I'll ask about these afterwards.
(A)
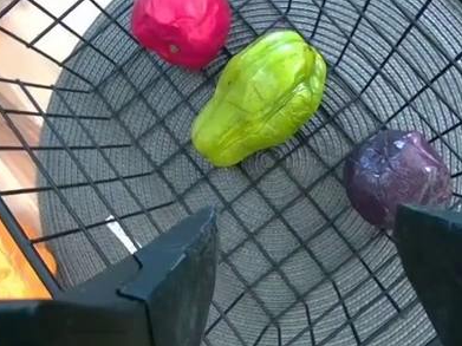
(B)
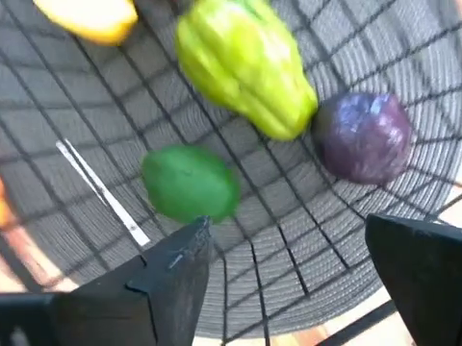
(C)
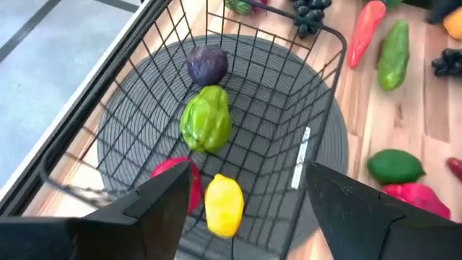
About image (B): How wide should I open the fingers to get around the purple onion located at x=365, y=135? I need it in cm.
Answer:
~6.3 centimeters.
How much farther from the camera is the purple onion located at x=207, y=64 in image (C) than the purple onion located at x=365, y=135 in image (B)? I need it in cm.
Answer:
13.5 centimeters.
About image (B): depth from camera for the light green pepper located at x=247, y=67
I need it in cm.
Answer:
~18.5 centimeters.
